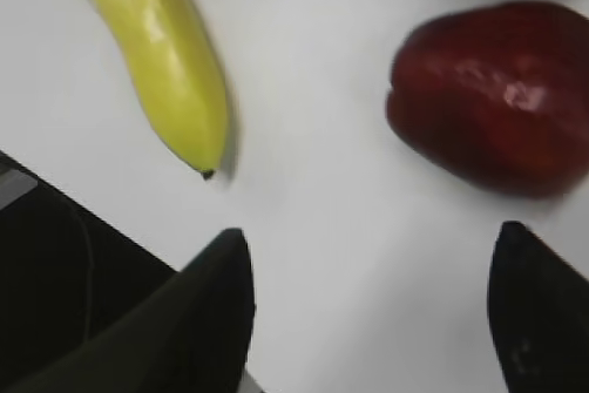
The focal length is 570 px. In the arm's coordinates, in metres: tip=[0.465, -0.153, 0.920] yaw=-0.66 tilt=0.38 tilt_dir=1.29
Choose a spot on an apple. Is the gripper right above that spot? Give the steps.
Apple: at (506, 93)
Going straight down, the gripper lands at: (412, 185)
Error right in the image ≈ 0.035 m
Error up in the image ≈ 0.040 m
Image right, in the arm's axes = (cos(yaw), sin(yaw)) = (cos(-0.66), sin(-0.66)) = (0.790, -0.613)
Image up, in the arm's axes = (-sin(yaw), cos(yaw)) = (0.613, 0.790)
Move = error right × image right + error up × image up = 0.035 × (0.790, -0.613) + 0.040 × (0.613, 0.790) = (0.052, 0.010) m
Target = tip + move = (0.465, -0.153) + (0.052, 0.010) = (0.517, -0.143) m
Distance to move = √(0.052² + 0.010²) = 0.053 m
Lined up (within 0.02 m)? 0.053 ≥ 0.02, so no
